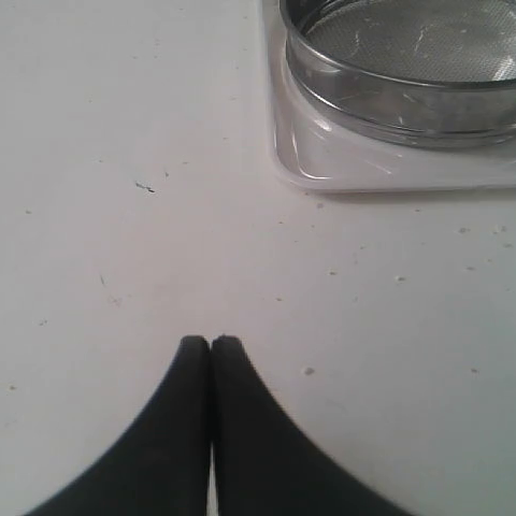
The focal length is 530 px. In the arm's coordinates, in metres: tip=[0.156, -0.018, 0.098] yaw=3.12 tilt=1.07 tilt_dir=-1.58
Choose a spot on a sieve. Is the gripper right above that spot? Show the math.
Sieve: pixel (377, 74)
Where the gripper would land: (210, 502)
Gap right in the image ~ 0.091 m
Gap up in the image ~ 0.200 m
Image right, in the arm's axes = (cos(yaw), sin(yaw)) = (cos(3.12), sin(3.12)) = (-1.000, 0.022)
Image up, in the arm's axes = (-sin(yaw), cos(yaw)) = (-0.022, -1.000)
Move = gap right * image right + gap up * image up = 0.091 * (-1.000, 0.022) + 0.200 * (-0.022, -1.000) = (-0.095, -0.198) m
New position = tip + move = (0.156, -0.018) + (-0.095, -0.198) = (0.061, -0.216) m
Distance to move = sqrt((-0.095)**2 + (-0.198)**2) = 0.220 m
Lined up (within 0.02 m)? 0.220 >= 0.02, so no
